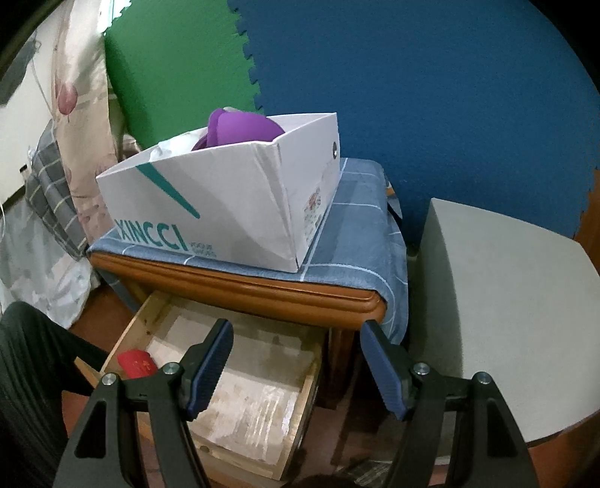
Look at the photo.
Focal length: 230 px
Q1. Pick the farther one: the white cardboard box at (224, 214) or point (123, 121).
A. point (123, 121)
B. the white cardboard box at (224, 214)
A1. A

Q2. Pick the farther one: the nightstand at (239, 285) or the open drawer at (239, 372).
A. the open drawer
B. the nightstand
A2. A

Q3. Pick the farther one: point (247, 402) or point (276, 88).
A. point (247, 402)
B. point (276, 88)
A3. B

